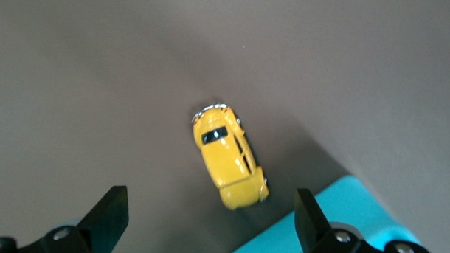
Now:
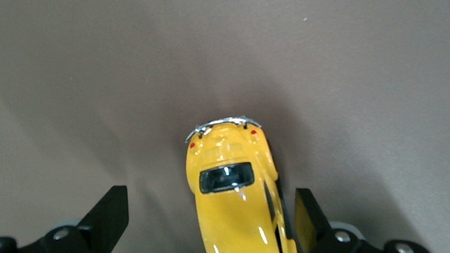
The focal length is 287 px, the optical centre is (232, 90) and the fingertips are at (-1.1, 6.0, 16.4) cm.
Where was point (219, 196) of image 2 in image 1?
[211, 145]
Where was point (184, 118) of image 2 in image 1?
[186, 107]
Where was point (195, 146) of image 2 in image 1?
[197, 123]
